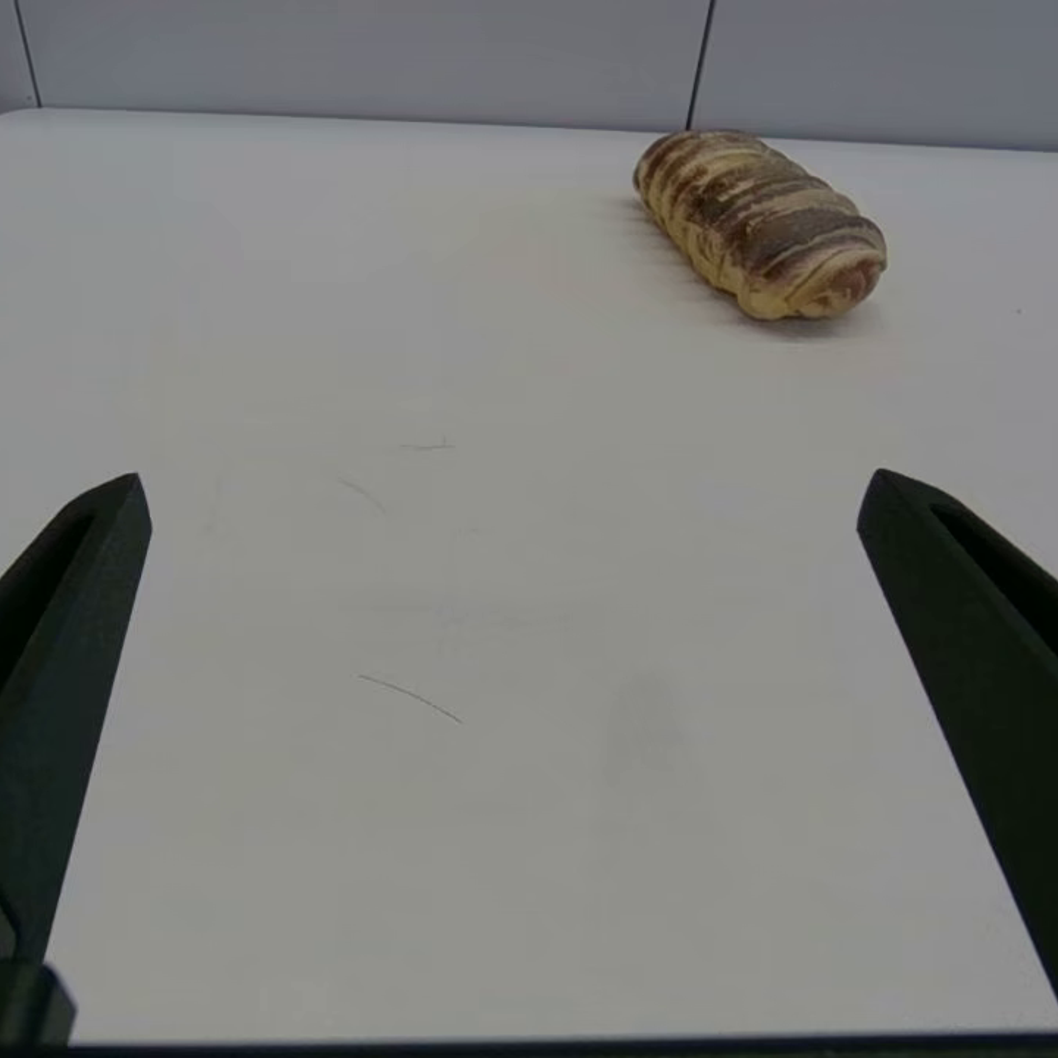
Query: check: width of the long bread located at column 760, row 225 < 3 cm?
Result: Nope
